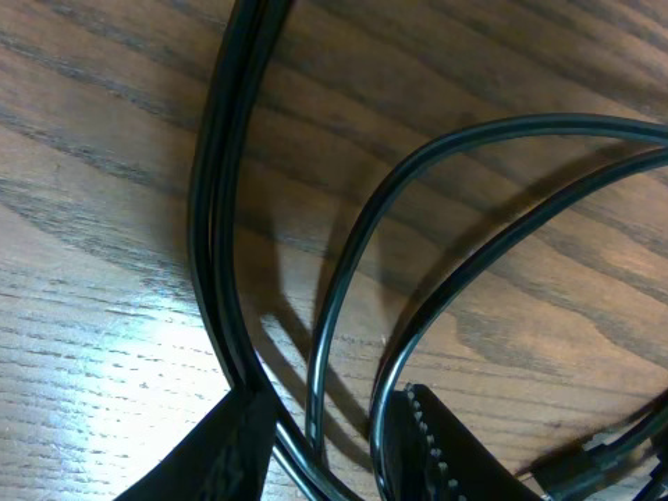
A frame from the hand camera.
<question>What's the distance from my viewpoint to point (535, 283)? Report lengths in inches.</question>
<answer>4.8 in</answer>
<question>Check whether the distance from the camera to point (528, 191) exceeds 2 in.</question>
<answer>Yes</answer>
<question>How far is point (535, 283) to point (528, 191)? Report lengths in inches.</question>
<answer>1.0 in</answer>
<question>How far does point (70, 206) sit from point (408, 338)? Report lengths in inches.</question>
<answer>3.3 in</answer>
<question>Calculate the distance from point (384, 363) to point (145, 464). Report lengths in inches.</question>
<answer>2.7 in</answer>
